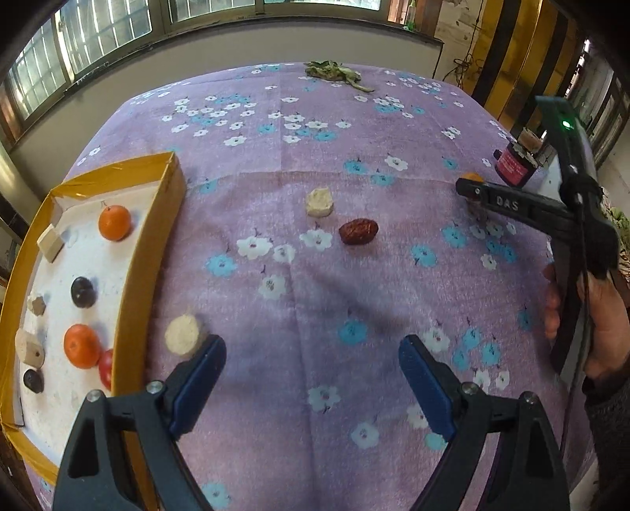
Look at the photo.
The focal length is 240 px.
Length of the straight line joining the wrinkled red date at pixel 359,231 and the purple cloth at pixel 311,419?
13.5 centimeters
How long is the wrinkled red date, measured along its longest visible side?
3.0 centimeters
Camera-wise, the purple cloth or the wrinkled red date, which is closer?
the purple cloth
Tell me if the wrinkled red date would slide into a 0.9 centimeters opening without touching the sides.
no
